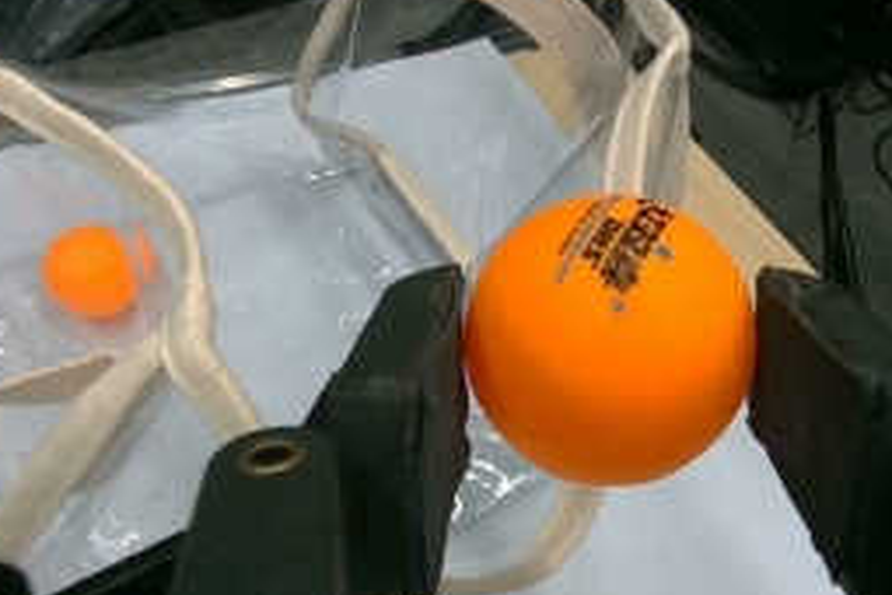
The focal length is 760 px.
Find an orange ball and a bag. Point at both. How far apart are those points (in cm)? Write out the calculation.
Orange ball: at (606, 341), depth ≈ 8.4 cm
Bag: at (484, 96), depth ≈ 46.9 cm
Gap across the image ≈ 12.9 cm
Depth gap = 46.9 - 8.4 = 38.5 cm
Distance = √(gap across the image² + depth gap²) = √(12.9² + 38.5²) = 40.6 cm
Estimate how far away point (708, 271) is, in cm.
9.2
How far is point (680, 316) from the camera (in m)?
0.09
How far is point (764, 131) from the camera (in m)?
1.52
